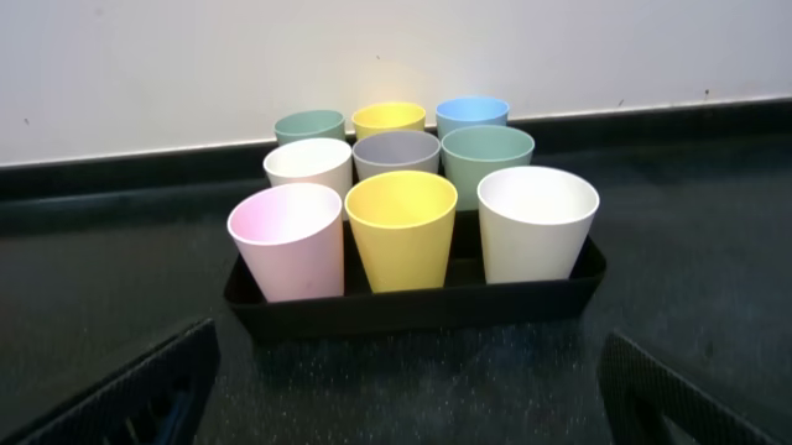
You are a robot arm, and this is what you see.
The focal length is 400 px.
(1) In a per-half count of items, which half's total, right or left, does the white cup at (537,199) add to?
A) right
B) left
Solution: A) right
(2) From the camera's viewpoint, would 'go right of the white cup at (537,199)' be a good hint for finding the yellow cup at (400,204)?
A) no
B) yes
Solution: A) no
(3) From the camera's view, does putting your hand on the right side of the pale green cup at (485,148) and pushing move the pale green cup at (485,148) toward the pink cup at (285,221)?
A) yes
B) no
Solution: A) yes
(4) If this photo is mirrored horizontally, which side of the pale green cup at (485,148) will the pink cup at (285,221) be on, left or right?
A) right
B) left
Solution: A) right
